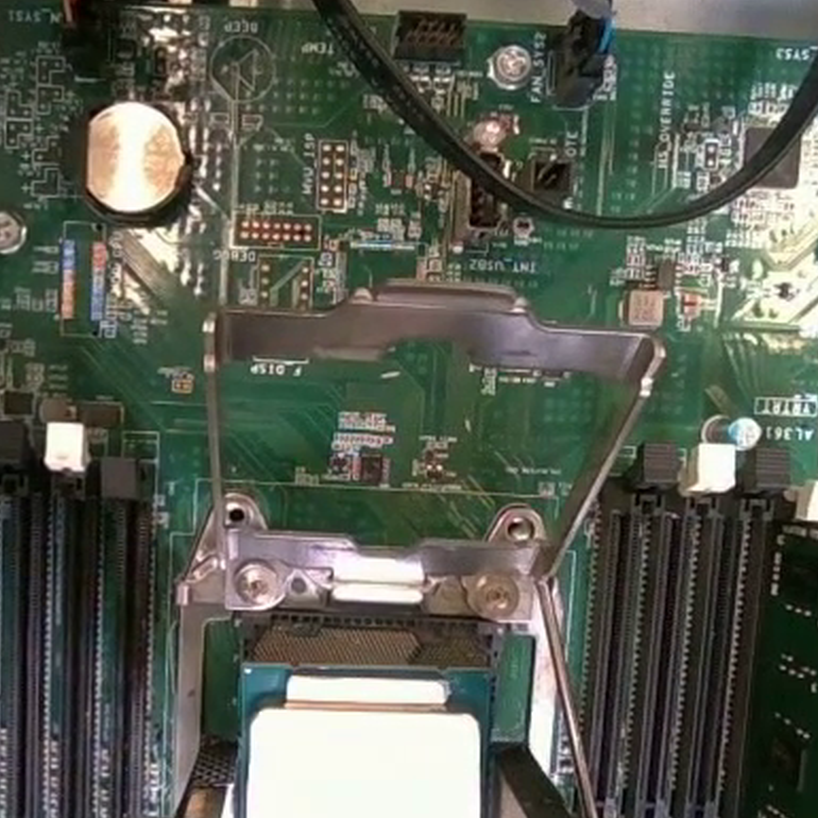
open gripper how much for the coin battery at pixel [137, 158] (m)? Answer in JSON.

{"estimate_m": 0.02}

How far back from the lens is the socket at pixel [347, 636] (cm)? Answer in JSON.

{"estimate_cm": 16}

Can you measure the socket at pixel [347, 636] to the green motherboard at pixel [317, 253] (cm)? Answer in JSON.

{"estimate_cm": 7}

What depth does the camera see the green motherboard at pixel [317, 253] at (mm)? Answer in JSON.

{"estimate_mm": 160}

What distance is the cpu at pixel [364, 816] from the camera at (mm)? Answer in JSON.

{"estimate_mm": 139}

